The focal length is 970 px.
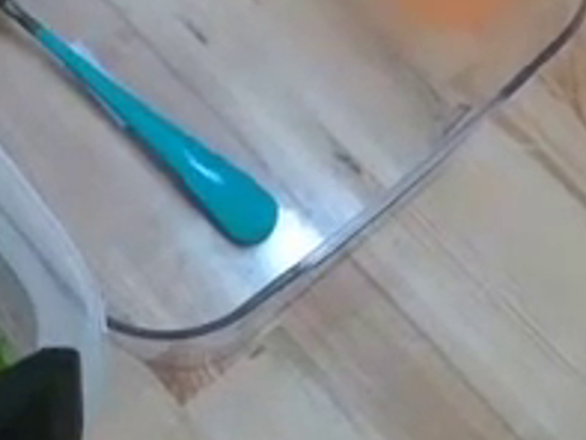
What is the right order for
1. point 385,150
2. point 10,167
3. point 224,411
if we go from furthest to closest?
1. point 385,150
2. point 224,411
3. point 10,167

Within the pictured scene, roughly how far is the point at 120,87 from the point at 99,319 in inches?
6.99

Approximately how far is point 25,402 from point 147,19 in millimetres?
298

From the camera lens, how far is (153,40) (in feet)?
1.20

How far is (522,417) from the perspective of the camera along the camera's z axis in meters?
0.33

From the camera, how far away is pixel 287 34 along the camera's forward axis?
1.219 feet

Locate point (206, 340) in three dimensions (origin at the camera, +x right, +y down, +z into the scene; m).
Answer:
(-0.030, 0.041, 0.331)

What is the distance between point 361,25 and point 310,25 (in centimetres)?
2.0

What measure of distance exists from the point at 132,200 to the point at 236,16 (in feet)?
0.28

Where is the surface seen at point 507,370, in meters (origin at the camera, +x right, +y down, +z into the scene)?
(0.074, 0.052, 0.336)

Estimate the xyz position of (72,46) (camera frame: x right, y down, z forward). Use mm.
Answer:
(-83, -66, 362)

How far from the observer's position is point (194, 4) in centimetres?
37.2

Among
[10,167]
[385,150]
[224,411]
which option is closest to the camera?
[10,167]

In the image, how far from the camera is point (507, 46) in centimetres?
37.7

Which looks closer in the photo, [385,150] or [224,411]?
[224,411]

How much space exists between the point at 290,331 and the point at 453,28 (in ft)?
0.45

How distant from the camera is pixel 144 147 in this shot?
35.1cm

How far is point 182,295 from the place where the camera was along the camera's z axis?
335mm

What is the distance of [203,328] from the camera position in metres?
0.33

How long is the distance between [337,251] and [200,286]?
0.165ft

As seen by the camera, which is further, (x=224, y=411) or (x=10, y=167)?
(x=224, y=411)

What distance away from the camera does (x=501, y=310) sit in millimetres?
342
